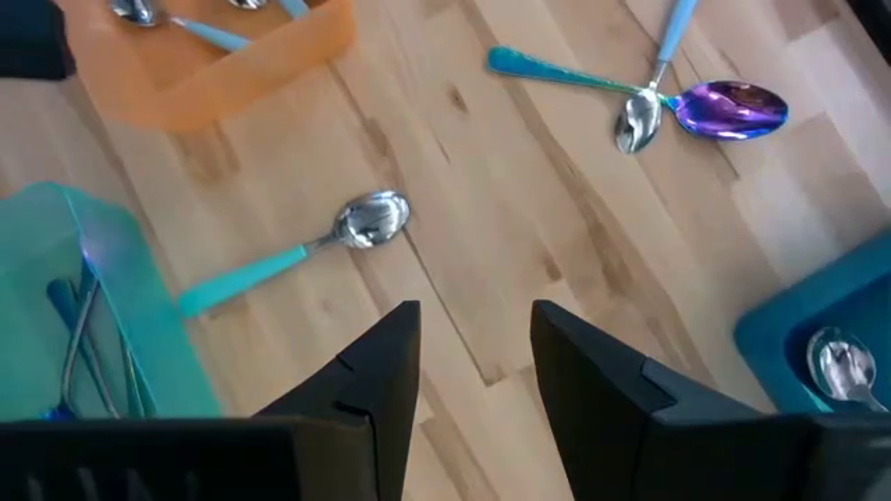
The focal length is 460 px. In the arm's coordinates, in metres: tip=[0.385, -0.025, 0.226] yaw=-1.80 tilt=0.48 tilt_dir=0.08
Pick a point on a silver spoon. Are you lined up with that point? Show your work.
Silver spoon: pixel (372, 217)
Where the gripper would land: (506, 303)
Error right in the image: about -0.099 m
Error up in the image: about 0.062 m
Image right, in the arm's axes = (cos(yaw), sin(yaw)) = (cos(-1.80), sin(-1.80)) = (-0.227, -0.974)
Image up, in the arm's axes = (-sin(yaw), cos(yaw)) = (0.974, -0.227)
Move = error right * image right + error up * image up = -0.099 * (-0.227, -0.974) + 0.062 * (0.974, -0.227) = (0.083, 0.082) m
Target = tip + move = (0.385, -0.025) + (0.083, 0.082) = (0.468, 0.057) m
Distance to move = sqrt(0.083^2 + 0.082^2) = 0.117 m
Lined up (within 0.02 m)? 0.117 >= 0.02, so no
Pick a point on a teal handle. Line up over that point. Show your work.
Teal handle: pixel (215, 291)
Where the gripper would land: (506, 303)
Error right in the image: about -0.218 m
Error up in the image: about 0.007 m
Image right, in the arm's axes = (cos(yaw), sin(yaw)) = (cos(-1.80), sin(-1.80)) = (-0.227, -0.974)
Image up, in the arm's axes = (-sin(yaw), cos(yaw)) = (0.974, -0.227)
Move = error right * image right + error up * image up = -0.218 * (-0.227, -0.974) + 0.007 * (0.974, -0.227) = (0.056, 0.211) m
Target = tip + move = (0.385, -0.025) + (0.056, 0.211) = (0.441, 0.186) m
Distance to move = sqrt(0.056^2 + 0.211^2) = 0.218 m
Lined up to begin with (within 0.02 m)? 0.218 >= 0.02, so no
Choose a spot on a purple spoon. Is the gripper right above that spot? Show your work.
Purple spoon: pixel (726, 110)
Where the gripper would land: (506, 303)
Error right in the image: about 0.149 m
Error up in the image: about 0.131 m
Image right, in the arm's axes = (cos(yaw), sin(yaw)) = (cos(-1.80), sin(-1.80)) = (-0.227, -0.974)
Image up, in the arm's axes = (-sin(yaw), cos(yaw)) = (0.974, -0.227)
Move = error right * image right + error up * image up = 0.149 * (-0.227, -0.974) + 0.131 * (0.974, -0.227) = (0.094, -0.175) m
Target = tip + move = (0.385, -0.025) + (0.094, -0.175) = (0.479, -0.200) m
Distance to move = sqrt(0.094^2 + (-0.175)^2) = 0.199 m
Lined up (within 0.02 m)? 0.199 >= 0.02, so no
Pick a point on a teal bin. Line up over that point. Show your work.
Teal bin: pixel (100, 241)
Where the gripper would land: (506, 303)
Error right in the image: about -0.277 m
Error up in the image: about 0.040 m
Image right, in the arm's axes = (cos(yaw), sin(yaw)) = (cos(-1.80), sin(-1.80)) = (-0.227, -0.974)
Image up, in the arm's axes = (-sin(yaw), cos(yaw)) = (0.974, -0.227)
Move = error right * image right + error up * image up = -0.277 * (-0.227, -0.974) + 0.040 * (0.974, -0.227) = (0.102, 0.261) m
Target = tip + move = (0.385, -0.025) + (0.102, 0.261) = (0.487, 0.236) m
Distance to move = sqrt(0.102^2 + 0.261^2) = 0.280 m
Lined up to begin with (within 0.02 m)? 0.280 >= 0.02, so no
